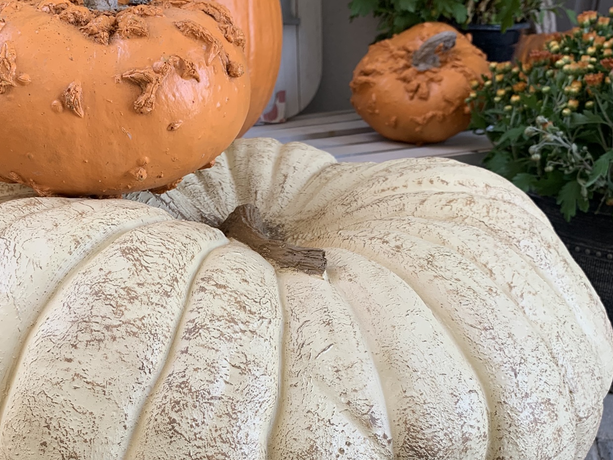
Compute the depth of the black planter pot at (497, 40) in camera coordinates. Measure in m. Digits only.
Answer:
1.338
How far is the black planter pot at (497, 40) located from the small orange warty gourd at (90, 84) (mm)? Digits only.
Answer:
864
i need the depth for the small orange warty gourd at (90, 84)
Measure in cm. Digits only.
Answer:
62.1
